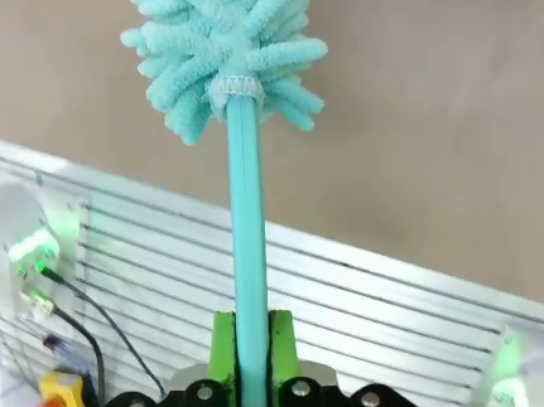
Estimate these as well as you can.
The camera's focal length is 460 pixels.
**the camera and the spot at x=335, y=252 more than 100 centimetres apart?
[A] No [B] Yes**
A

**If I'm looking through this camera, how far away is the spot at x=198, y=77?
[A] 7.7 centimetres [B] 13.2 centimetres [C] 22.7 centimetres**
B

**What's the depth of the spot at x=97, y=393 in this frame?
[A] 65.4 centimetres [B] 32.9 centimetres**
A

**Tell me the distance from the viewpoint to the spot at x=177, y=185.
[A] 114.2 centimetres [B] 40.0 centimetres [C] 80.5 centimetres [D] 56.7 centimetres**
B

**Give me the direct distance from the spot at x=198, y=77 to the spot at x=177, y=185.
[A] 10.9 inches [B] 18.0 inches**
A

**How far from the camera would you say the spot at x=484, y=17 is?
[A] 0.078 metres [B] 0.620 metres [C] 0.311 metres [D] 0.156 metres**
C

